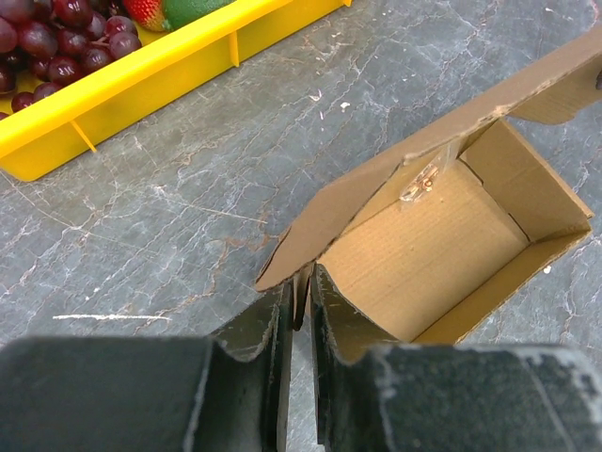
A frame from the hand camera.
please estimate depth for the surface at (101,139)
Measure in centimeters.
Approximately 25.9 centimetres.
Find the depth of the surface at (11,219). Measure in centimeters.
About 23.8 centimetres.
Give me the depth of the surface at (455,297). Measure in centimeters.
Somewhere near 26.1 centimetres.
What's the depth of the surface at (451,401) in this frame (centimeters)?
Close to 3.0 centimetres.
